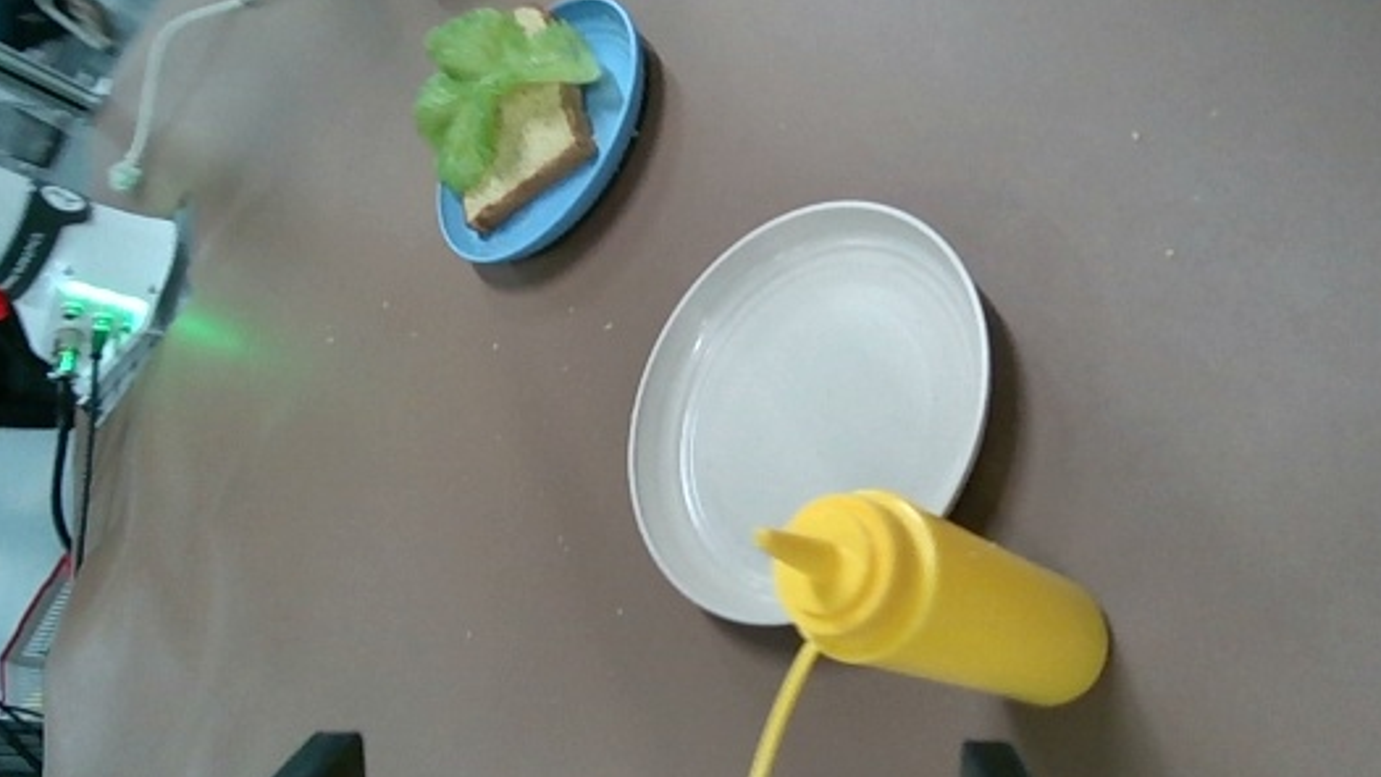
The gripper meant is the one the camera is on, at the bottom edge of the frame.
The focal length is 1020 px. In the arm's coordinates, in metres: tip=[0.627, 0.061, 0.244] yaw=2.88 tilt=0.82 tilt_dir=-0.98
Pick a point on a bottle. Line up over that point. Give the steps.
Bottle: pixel (886, 586)
Spot straight below the gripper: (1149, 775)
Offset right in the picture: about -0.014 m
Offset up in the picture: about 0.044 m
Picture right, in the arm's axes = (cos(yaw), sin(yaw)) = (cos(2.88), sin(2.88)) = (-0.966, 0.259)
Picture up, in the arm's axes = (-sin(yaw), cos(yaw)) = (-0.259, -0.966)
Move = offset right * picture right + offset up * picture up = -0.014 * (-0.966, 0.259) + 0.044 * (-0.259, -0.966) = (0.002, -0.046) m
New position = tip + move = (0.627, 0.061) + (0.002, -0.046) = (0.629, 0.015) m
Distance to move = sqrt(0.002^2 + (-0.046)^2) = 0.046 m
Lined up to begin with (within 0.02 m)? 0.046 >= 0.02, so no
